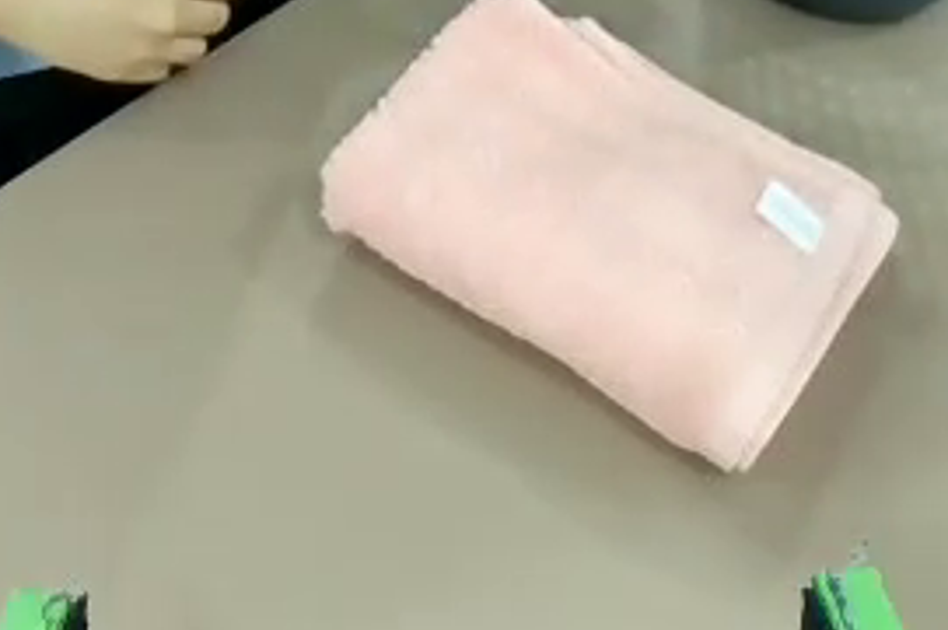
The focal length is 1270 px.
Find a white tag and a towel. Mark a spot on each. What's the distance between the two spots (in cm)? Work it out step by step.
White tag: pixel (785, 211), depth ≈ 63.4 cm
Towel: pixel (669, 246), depth ≈ 61.3 cm
Difference in the image plane ≈ 6.7 cm
Depth difference = 63.4 − 61.3 = 2.1 cm
Total distance = √(difference in the image plane² + depth difference²) = √(6.7² + 2.1²) = 7.0 cm
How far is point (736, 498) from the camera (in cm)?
61.6
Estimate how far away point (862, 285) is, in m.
0.634
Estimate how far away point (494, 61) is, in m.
0.680
